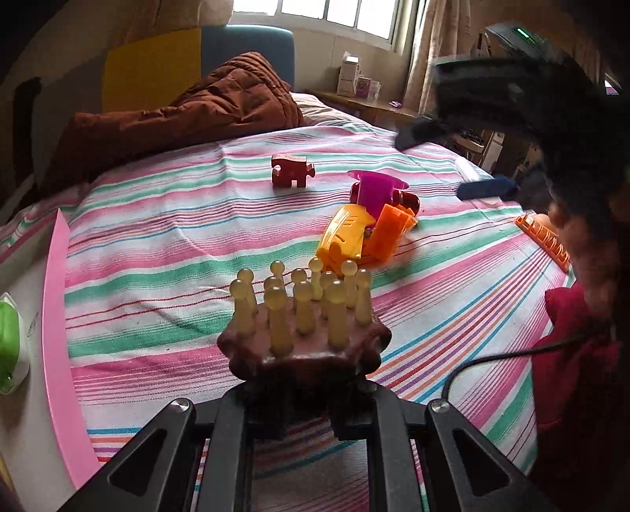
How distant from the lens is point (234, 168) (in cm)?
25.8

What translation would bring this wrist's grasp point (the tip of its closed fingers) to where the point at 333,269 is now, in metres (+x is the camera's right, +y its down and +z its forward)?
(0.015, -0.038, 0.026)

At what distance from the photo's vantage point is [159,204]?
0.645 feet

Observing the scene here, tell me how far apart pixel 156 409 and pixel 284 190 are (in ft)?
0.722

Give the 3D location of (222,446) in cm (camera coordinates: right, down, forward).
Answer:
(-2.3, 4.6, 4.9)

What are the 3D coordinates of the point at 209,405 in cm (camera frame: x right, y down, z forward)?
(-3.6, 4.7, 7.2)

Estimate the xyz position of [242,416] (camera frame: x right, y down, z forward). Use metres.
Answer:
(-0.021, 0.044, 0.064)

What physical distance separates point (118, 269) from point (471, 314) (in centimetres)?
26.5

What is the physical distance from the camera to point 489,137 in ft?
4.412

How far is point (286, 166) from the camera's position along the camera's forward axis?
9.02 inches

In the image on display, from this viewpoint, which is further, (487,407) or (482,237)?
(482,237)

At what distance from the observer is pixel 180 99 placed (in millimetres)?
401

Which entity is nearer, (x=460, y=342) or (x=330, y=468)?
(x=330, y=468)

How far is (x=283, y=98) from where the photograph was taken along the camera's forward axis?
0.383 meters

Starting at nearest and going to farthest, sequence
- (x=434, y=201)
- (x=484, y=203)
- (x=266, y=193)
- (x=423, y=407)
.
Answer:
(x=423, y=407) → (x=266, y=193) → (x=434, y=201) → (x=484, y=203)

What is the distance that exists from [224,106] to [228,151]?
13.9cm

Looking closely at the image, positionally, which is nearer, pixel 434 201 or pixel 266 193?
pixel 266 193

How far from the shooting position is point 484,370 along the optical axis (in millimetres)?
120

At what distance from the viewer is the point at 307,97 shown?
0.557 metres

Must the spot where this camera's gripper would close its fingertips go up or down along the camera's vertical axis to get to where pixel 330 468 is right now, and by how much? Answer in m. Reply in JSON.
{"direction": "down", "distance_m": 0.049}

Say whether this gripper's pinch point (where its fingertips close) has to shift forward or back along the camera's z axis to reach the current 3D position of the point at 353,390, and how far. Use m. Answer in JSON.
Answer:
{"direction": "back", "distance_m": 0.055}

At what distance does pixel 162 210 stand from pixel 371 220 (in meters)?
0.184

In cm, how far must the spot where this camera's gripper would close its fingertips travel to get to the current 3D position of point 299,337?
5.8

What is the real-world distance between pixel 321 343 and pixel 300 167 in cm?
20.9

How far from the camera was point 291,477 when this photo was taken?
76mm

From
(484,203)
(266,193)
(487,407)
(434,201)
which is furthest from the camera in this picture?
(484,203)

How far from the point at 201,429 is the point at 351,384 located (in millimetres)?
53
